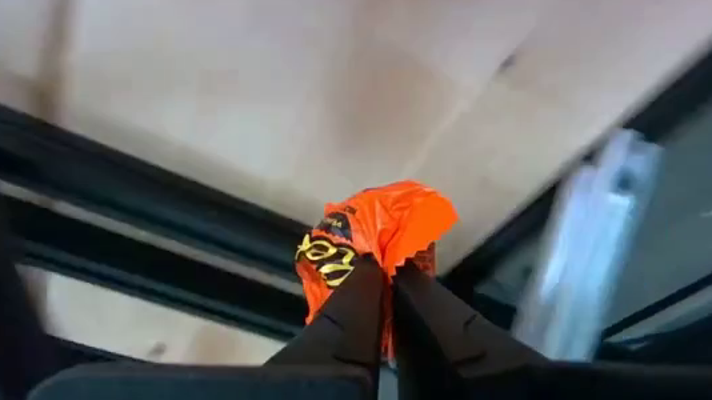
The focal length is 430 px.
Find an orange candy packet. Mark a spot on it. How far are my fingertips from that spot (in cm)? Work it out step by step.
Where the fingertips would meet: at (388, 281), depth ≈ 11.0 cm
Orange candy packet: at (379, 230), depth ≈ 10.4 cm
Forward = object depth - fingertip depth = 10.4 - 11.0 = -0.6 cm
Right of the fingertips ≈ -0.3 cm
Down from the fingertips ≈ -1.3 cm
Straight-line distance = √(forward² + right² + down²) = √((-0.6)² + (-0.3)² + (-1.3)²) = 1.5 cm
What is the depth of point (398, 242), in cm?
10.2
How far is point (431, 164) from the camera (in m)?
0.173
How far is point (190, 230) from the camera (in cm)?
18.5
